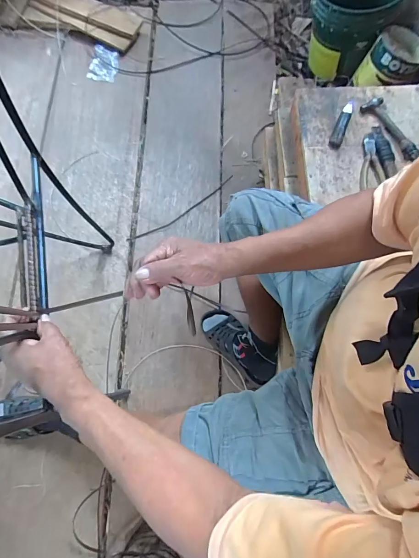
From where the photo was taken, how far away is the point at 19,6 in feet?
3.816

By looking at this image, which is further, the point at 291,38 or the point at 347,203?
the point at 291,38

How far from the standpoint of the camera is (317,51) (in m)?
1.188

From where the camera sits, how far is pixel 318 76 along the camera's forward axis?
126.0 centimetres

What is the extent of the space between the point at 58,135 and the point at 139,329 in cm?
70.0

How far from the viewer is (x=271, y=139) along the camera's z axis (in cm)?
88.4

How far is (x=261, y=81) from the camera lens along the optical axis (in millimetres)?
1258

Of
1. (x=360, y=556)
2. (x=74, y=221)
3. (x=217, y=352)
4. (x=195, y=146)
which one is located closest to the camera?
(x=360, y=556)

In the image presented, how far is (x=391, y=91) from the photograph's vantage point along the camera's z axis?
78.4cm

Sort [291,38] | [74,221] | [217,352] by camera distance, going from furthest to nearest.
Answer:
[291,38] → [74,221] → [217,352]

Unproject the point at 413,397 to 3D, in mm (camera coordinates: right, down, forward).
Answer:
(155, 90, 246)

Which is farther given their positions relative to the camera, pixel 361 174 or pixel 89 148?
pixel 89 148

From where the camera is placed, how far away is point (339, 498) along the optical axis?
42.7 cm

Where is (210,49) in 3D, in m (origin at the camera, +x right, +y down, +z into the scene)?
(0.003, -0.881, 1.247)

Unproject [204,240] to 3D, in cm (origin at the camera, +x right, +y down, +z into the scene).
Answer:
(-1.4, -11.6, 97.4)

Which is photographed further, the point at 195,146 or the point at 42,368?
the point at 195,146

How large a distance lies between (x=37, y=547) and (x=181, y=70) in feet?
4.919

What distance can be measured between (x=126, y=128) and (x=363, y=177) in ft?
2.651

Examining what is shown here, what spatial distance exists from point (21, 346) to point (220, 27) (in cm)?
144.7

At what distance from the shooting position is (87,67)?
1.160m

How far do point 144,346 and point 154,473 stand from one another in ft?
1.913

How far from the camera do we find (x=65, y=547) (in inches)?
29.47

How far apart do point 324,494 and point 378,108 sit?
2.622ft
